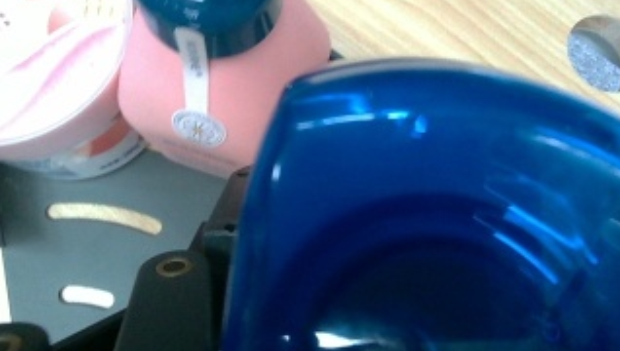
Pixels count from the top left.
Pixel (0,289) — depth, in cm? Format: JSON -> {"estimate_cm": 19.8}
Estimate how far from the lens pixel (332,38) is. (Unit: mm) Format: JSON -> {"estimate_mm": 241}
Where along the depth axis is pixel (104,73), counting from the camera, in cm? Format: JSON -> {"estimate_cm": 15.0}
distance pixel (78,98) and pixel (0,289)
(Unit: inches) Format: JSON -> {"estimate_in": 4.6}
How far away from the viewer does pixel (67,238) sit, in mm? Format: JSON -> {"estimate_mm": 204}
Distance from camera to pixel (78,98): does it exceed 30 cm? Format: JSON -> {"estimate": false}
